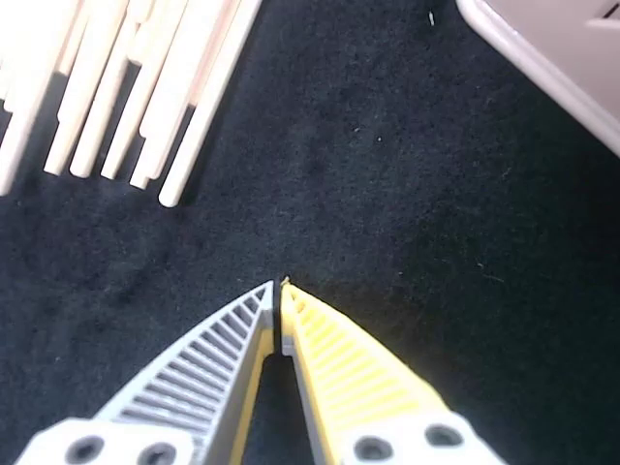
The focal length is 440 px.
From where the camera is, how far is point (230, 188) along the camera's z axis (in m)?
0.156

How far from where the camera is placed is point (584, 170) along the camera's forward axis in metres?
0.141

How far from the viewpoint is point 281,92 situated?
0.501 ft

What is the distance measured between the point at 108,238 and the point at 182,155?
0.139 ft

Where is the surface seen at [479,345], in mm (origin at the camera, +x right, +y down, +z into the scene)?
(57, 38, 141)

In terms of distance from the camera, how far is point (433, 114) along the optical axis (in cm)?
14.6

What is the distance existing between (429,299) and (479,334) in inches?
0.74

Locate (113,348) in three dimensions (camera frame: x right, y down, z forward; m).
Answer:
(-0.066, 0.043, 0.158)

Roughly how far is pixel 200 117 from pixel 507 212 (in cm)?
10.9

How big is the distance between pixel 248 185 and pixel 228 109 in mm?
28

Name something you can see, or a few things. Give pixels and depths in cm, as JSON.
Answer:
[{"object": "chopstick", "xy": [146, 87], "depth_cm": 16.1}]

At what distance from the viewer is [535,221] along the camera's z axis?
141mm

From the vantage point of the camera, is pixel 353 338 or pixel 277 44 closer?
pixel 353 338

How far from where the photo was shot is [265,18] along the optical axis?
0.154 meters

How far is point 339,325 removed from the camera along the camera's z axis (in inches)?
4.26

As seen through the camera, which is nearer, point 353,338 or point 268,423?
point 353,338

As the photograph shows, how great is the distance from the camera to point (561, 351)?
14.0 cm
